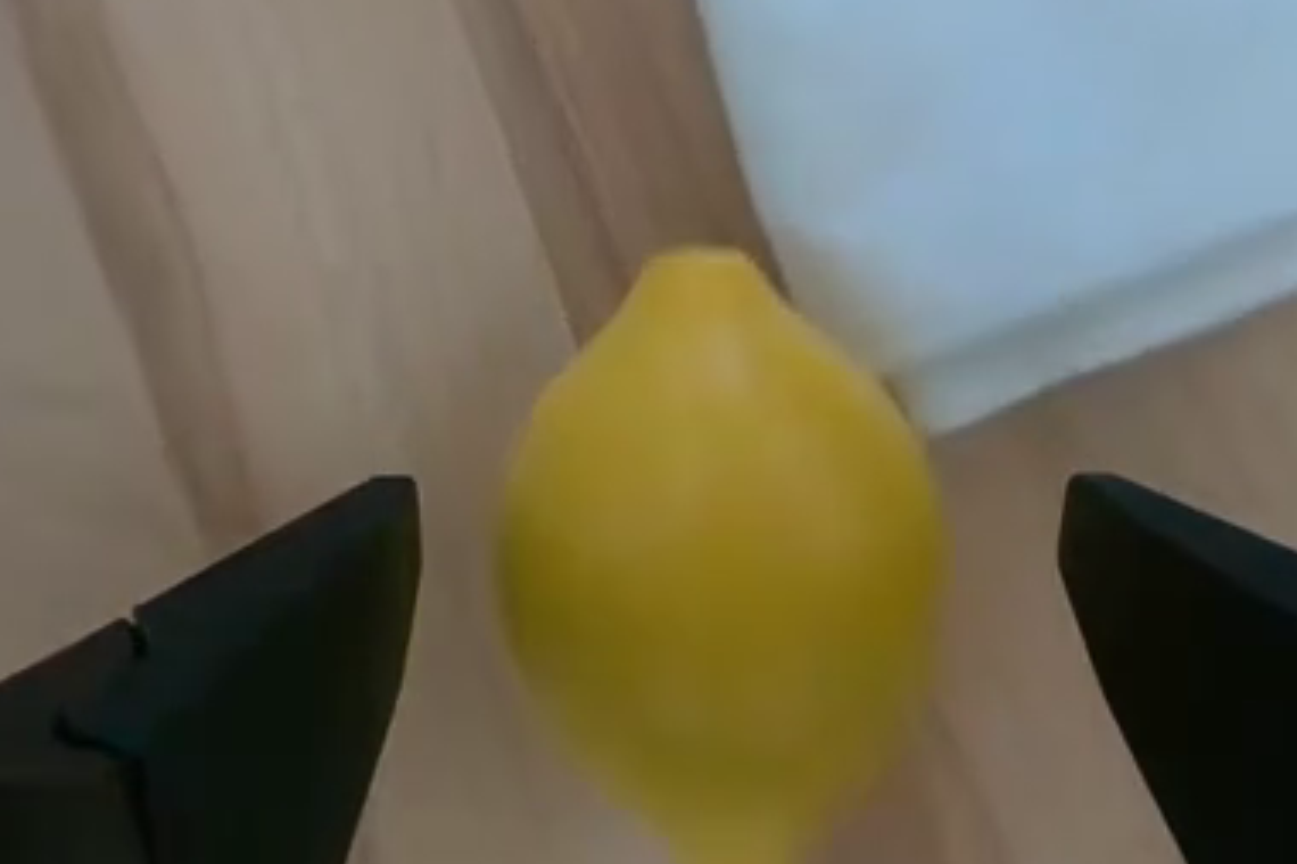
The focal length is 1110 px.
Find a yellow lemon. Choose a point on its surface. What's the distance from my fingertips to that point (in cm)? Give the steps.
Where the fingertips would meet: at (753, 535), depth ≈ 11.0 cm
Yellow lemon: at (721, 541), depth ≈ 10.5 cm
Forward = object depth - fingertip depth = 10.5 - 11.0 = -0.5 cm
Right of the fingertips ≈ -0.3 cm
Down from the fingertips ≈ 0.0 cm
Distance = √(forward² + right² + down²) = √((-0.5)² + (-0.3)² + 0.0²) = 0.6 cm
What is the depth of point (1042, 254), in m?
0.130
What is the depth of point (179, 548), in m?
0.123
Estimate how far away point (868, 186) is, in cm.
12.6
